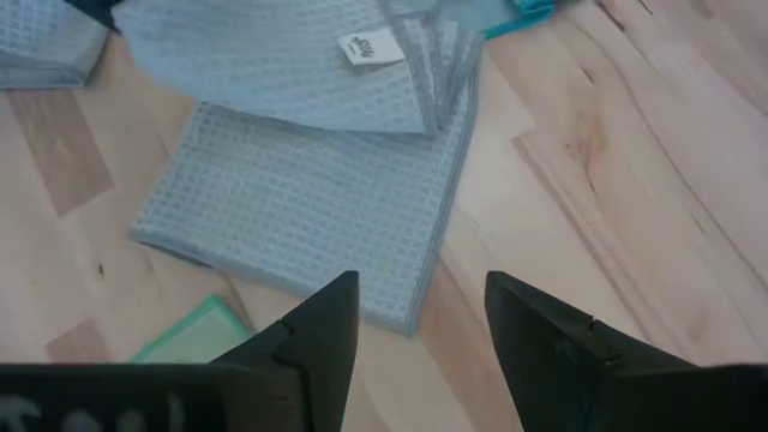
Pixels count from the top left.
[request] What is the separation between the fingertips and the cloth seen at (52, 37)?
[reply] That's about 33.6 cm.
